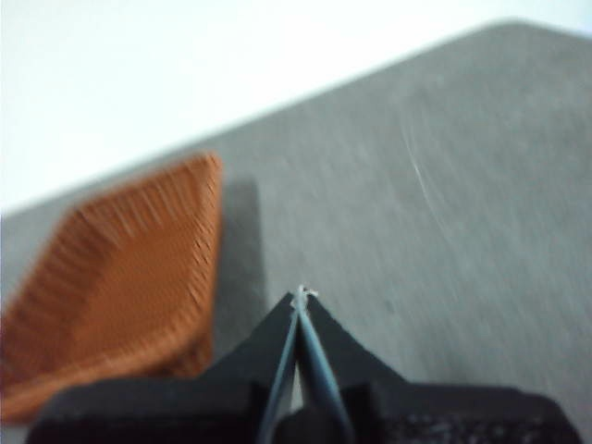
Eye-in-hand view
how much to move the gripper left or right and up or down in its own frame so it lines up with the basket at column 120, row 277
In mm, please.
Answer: left 193 mm, down 143 mm
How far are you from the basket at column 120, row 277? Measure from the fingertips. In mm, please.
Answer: 373 mm
